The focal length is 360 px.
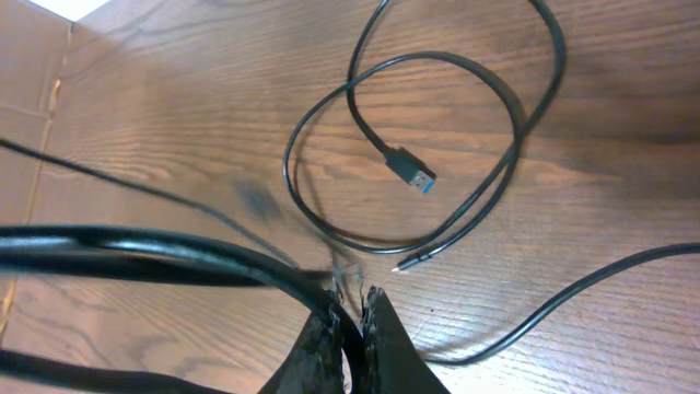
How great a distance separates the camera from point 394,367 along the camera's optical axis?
6.1 cm

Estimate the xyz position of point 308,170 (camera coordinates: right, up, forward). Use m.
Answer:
(-0.034, 0.023, 0.321)

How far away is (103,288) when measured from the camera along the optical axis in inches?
19.54

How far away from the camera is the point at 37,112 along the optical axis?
2.377 ft

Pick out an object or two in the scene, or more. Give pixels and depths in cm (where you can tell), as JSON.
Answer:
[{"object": "black cable", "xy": [219, 257]}, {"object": "USB plug", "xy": [413, 173], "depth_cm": 26.2}]

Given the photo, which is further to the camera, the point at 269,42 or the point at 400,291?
the point at 269,42

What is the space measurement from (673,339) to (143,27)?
708 millimetres

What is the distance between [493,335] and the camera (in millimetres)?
217

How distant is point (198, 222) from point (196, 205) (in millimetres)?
21

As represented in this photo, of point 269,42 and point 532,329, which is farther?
point 269,42

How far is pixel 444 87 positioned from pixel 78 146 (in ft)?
2.19

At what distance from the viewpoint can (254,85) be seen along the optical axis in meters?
0.39

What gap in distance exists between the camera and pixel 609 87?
0.672 feet

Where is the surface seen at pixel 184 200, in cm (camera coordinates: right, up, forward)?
(-19.3, -0.6, 42.1)

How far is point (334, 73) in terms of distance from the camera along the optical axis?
1.063 feet

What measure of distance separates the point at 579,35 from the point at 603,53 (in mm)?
19

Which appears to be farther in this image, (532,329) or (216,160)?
(216,160)

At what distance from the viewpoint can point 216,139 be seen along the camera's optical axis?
0.41 meters
